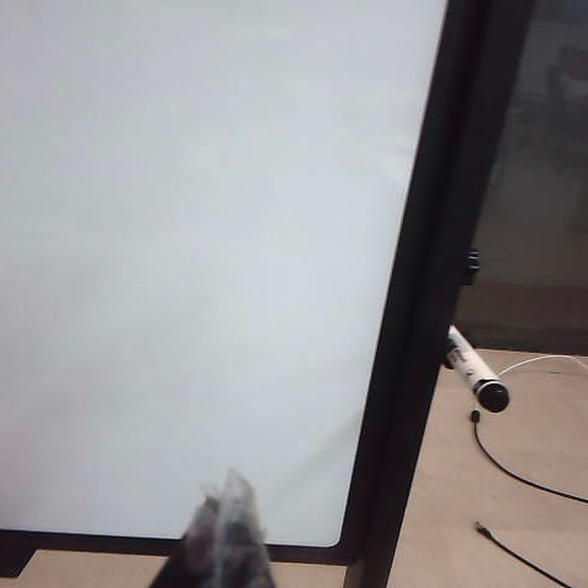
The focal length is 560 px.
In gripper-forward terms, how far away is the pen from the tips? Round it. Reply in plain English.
About 0.17 meters, forward only.
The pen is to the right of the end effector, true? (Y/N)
Y.
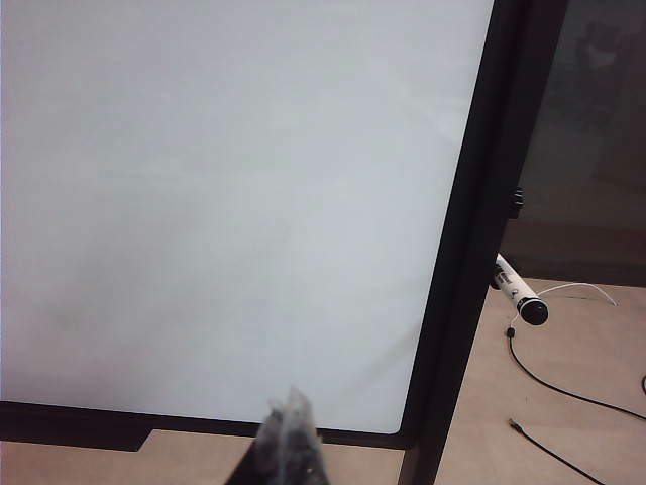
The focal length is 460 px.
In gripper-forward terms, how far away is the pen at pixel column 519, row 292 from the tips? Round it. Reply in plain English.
About 0.17 meters, forward only.
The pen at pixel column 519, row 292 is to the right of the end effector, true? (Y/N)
Y.
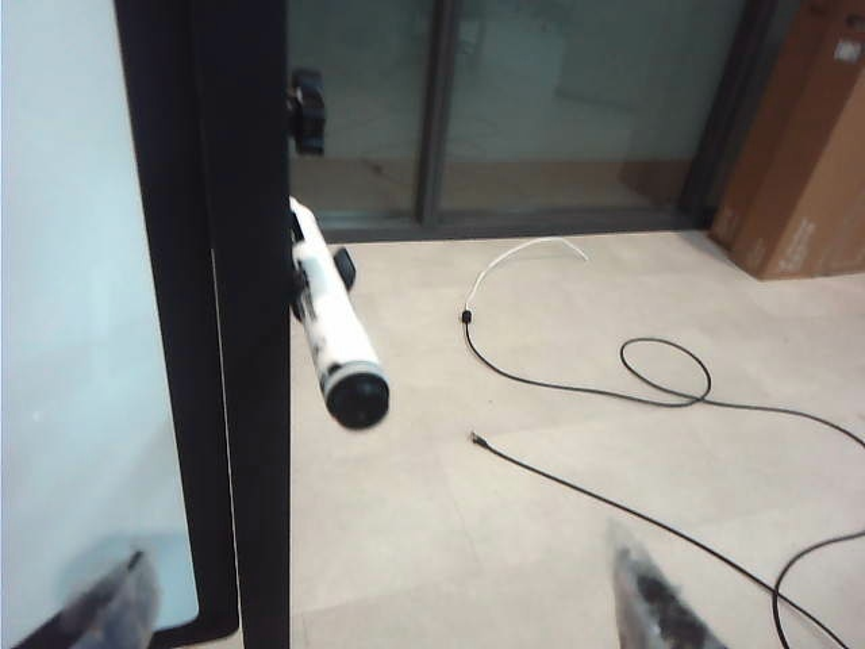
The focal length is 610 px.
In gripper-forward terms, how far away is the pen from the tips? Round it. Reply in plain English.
About 0.08 meters, forward only.
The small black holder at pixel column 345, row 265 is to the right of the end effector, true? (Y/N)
N.
